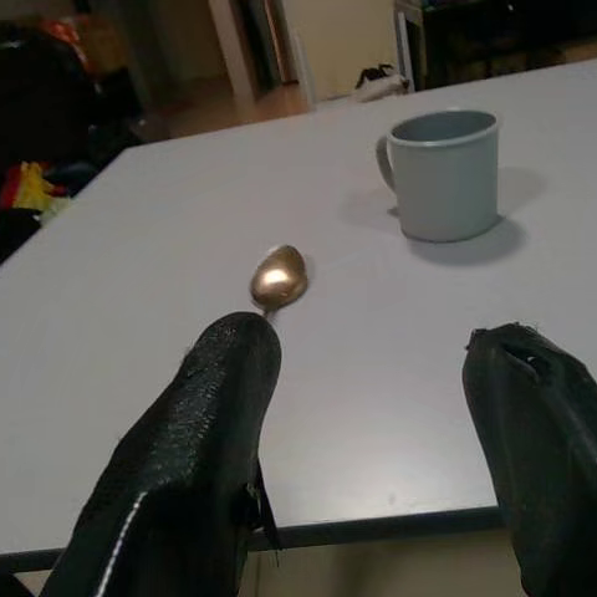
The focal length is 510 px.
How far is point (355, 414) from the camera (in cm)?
23.5
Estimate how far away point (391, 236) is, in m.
0.372
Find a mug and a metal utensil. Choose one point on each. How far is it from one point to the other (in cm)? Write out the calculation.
Mug: pixel (442, 168), depth: about 33.1 cm
Metal utensil: pixel (279, 282), depth: about 32.6 cm
Offset in the image plane: about 12.9 cm
Depth offset = 33.1 - 32.6 = 0.5 cm
Distance = sqrt(offset in the image plane^2 + depth offset^2) = sqrt(12.9^2 + 0.5^2) = 12.9 cm
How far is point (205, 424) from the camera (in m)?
0.064
